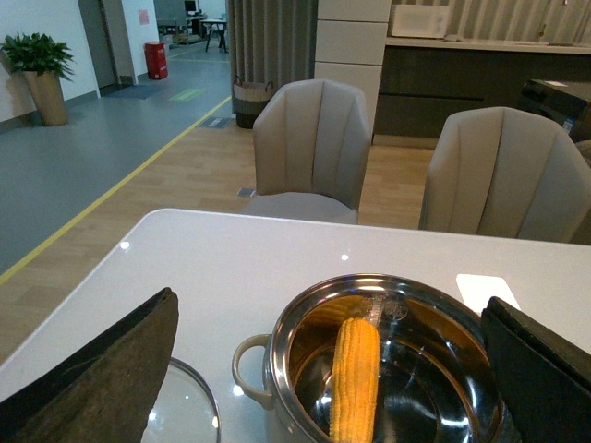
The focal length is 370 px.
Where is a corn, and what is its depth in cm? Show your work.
Location: (355, 365)
Opposite edges: (333, 379), (377, 381)
Apparent size = √((377 − 333)² + (381 − 379)²) = 44 px
True size ≈ 4.4 cm
Depth = focal length × true size ÷ apparent size = 370 × 4.4 ÷ 44 = 37.0 cm
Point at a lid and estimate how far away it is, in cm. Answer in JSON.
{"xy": [186, 414], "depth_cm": 43.5}
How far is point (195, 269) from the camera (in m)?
0.688
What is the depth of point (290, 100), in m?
1.490
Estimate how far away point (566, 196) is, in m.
1.090
